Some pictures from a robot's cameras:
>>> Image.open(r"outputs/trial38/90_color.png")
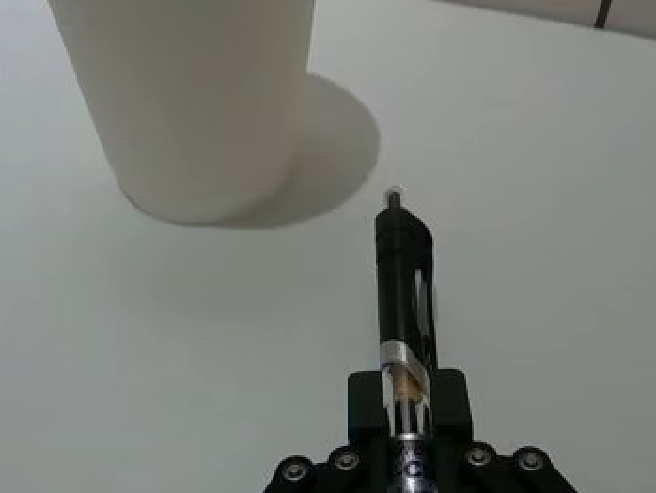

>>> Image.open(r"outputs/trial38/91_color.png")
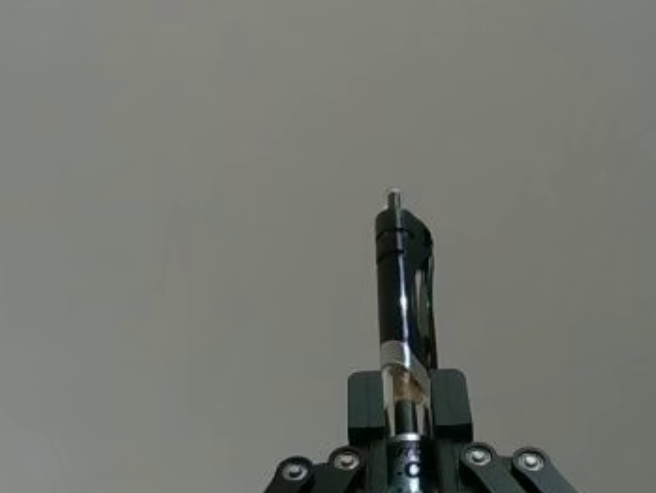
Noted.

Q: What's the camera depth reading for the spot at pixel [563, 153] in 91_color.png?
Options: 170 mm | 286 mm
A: 286 mm
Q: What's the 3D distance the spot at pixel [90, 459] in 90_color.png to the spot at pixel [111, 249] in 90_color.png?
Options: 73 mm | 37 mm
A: 73 mm
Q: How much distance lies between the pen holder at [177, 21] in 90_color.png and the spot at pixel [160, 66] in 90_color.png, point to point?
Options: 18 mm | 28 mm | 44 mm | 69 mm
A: 18 mm
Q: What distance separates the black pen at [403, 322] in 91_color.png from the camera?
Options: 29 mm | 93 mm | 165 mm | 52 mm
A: 165 mm
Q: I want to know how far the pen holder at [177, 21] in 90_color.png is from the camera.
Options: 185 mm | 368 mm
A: 185 mm
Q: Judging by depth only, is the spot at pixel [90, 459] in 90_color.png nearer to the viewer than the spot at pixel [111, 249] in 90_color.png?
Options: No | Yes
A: Yes
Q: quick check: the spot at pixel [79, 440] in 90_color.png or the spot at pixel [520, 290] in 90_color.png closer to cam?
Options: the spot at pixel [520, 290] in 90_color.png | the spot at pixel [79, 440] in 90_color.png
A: the spot at pixel [79, 440] in 90_color.png
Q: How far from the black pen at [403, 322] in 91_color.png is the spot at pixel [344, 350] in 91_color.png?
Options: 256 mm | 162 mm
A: 162 mm
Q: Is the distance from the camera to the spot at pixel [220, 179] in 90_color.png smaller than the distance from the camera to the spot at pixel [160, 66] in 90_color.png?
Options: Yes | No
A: No
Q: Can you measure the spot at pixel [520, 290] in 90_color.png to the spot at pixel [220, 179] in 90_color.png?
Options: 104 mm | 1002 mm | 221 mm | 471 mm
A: 104 mm
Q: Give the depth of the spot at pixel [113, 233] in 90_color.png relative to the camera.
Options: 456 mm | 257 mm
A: 257 mm
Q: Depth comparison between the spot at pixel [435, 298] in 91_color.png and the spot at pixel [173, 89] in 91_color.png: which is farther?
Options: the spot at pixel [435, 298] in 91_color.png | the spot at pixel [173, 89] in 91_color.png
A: the spot at pixel [173, 89] in 91_color.png
